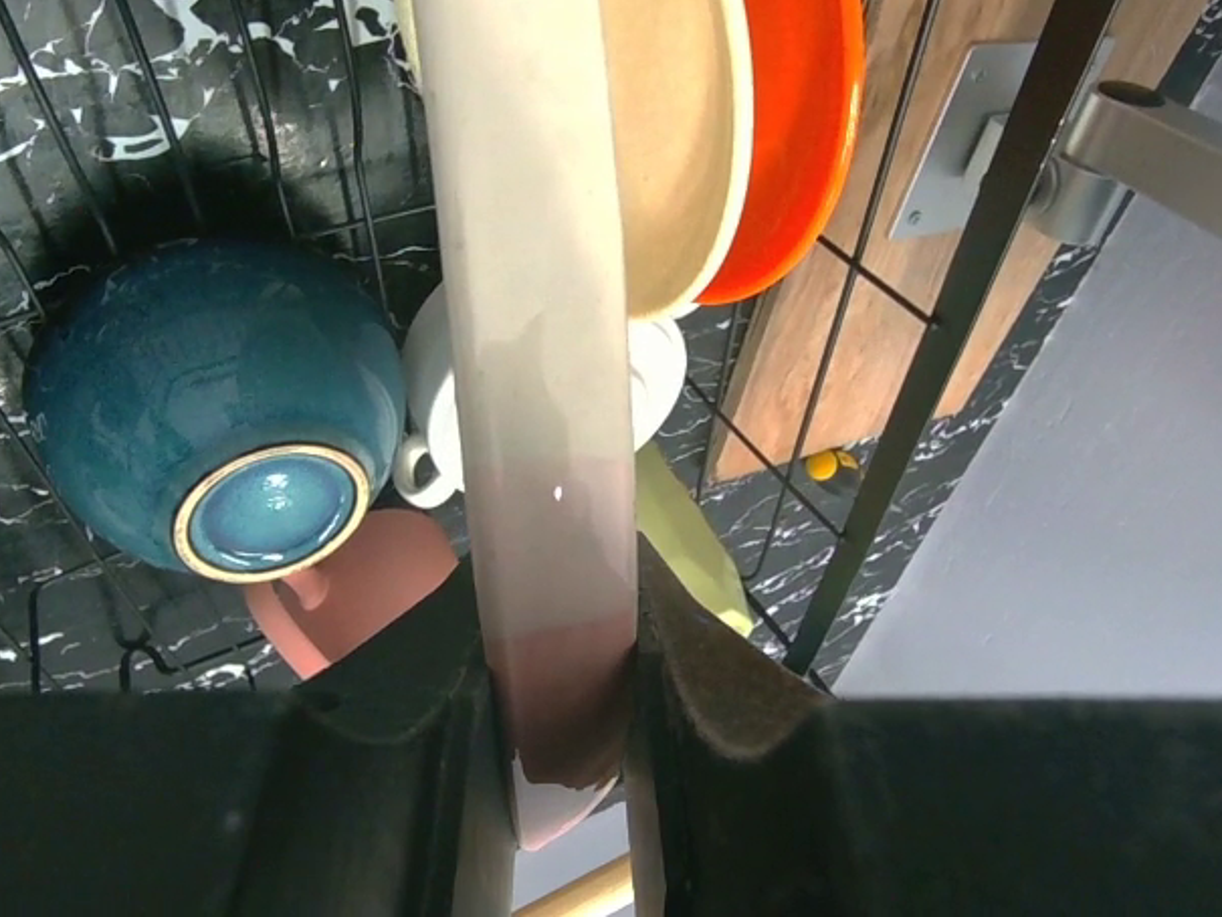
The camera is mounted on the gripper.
> Could you estimate how far the blue bowl at column 217, row 376 is from the camera?
A. 496 mm
B. 351 mm
C. 248 mm
C
> Planning a pinch grasp: is the blue bowl at column 217, row 376 narrower than the 60 mm finger gap?
A. No
B. Yes
A
> Give an estimate of the distance between the blue bowl at column 217, row 376 and the orange plate at column 823, row 13.
A. 100 mm
B. 183 mm
B
